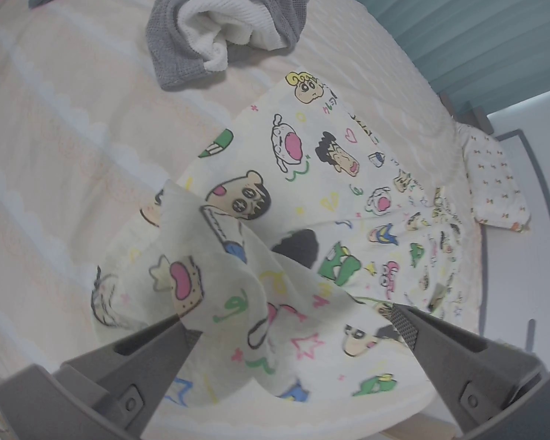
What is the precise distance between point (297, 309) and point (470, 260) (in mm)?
736

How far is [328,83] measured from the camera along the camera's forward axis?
0.227m

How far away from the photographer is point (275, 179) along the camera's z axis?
0.161 m

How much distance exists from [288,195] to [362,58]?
1.367 ft

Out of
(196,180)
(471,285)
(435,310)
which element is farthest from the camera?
(471,285)

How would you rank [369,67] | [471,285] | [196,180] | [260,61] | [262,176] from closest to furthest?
[196,180] → [262,176] → [260,61] → [369,67] → [471,285]

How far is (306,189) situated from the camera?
172 mm

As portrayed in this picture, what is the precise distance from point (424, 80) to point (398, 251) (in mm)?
1064

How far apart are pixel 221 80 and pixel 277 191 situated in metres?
0.121

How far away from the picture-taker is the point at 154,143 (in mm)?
125

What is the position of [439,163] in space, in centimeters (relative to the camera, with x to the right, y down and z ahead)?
(45.3, -15.7, 40.4)

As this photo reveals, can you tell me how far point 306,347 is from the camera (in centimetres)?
11.8

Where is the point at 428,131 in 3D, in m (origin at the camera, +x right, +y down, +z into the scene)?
(0.441, -0.259, 0.417)

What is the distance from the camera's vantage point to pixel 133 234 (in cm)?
11.1

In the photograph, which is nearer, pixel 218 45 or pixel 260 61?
pixel 218 45

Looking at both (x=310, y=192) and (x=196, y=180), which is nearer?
(x=196, y=180)

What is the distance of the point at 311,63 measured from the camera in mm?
222

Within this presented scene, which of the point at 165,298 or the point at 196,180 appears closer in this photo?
the point at 165,298

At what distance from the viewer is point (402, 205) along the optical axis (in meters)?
0.245

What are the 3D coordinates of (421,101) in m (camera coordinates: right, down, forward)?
(0.501, -0.419, 0.481)

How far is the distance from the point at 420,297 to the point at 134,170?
1.290 ft

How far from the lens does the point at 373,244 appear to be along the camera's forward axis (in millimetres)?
193
